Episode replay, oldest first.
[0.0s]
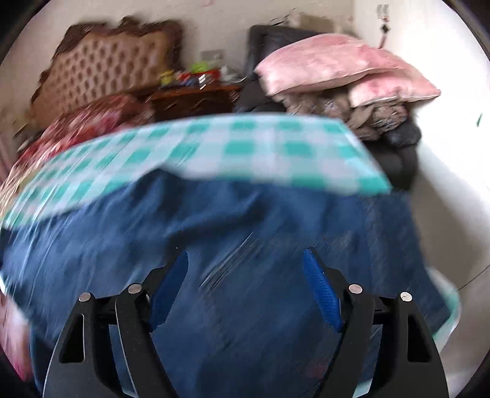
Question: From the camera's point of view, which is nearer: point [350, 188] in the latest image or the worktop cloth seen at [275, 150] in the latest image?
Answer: Point [350, 188] in the latest image

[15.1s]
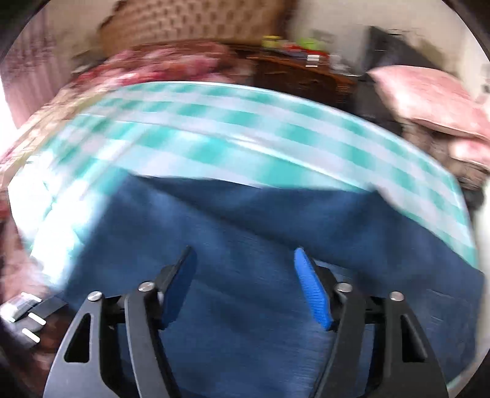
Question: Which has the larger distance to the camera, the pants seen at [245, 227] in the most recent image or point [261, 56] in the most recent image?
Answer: Point [261, 56] in the most recent image

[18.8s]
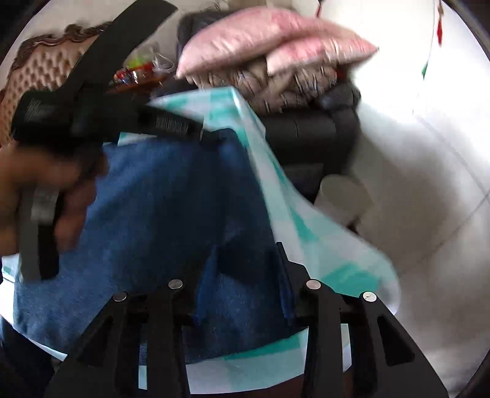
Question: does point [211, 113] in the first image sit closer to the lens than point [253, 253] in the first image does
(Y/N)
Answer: N

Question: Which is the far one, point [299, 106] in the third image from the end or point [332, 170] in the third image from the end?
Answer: Point [299, 106] in the third image from the end

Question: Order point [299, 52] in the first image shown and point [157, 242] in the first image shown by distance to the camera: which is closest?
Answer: Point [157, 242] in the first image shown

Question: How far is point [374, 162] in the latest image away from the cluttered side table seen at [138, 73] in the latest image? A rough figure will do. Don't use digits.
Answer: One hundred forty-two centimetres

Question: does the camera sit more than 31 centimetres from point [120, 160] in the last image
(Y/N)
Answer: N

